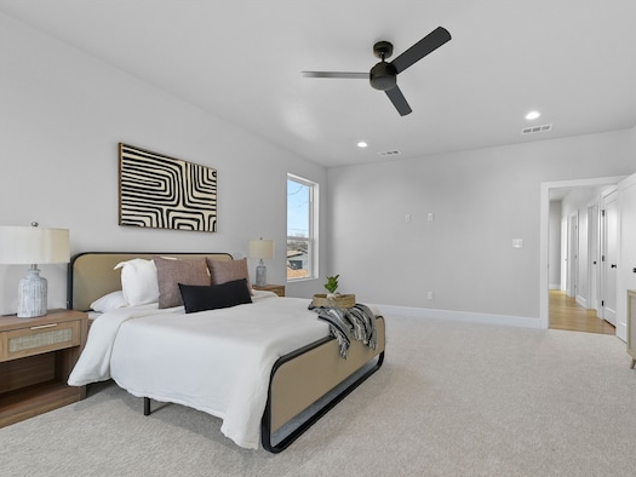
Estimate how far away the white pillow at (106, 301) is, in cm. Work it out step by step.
Opposite edges: (89, 309), (125, 298)
True size ≈ 29.7 cm
Size in pixels = sqrt((125 - 89)^2 + (309 - 298)^2) = 38 px
Focal length ≈ 320 px
Distance = focal length * true size / size in pixels = 320 * 29.7 / 38 = 250.1 cm
